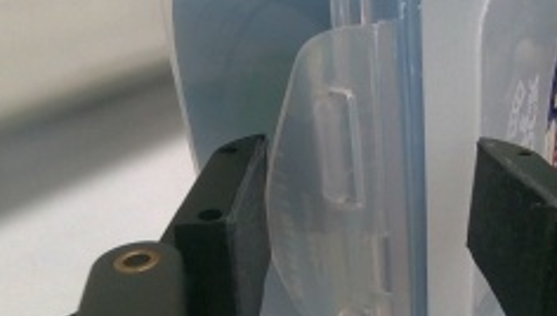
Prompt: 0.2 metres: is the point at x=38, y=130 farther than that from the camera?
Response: Yep.

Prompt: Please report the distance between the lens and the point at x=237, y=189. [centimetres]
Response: 9 centimetres.

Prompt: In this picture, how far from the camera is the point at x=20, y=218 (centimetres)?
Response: 23 centimetres.

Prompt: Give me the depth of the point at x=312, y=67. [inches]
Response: 4 inches.

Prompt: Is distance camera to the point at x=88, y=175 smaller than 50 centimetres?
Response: Yep.

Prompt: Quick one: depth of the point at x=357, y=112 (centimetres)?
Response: 10 centimetres.

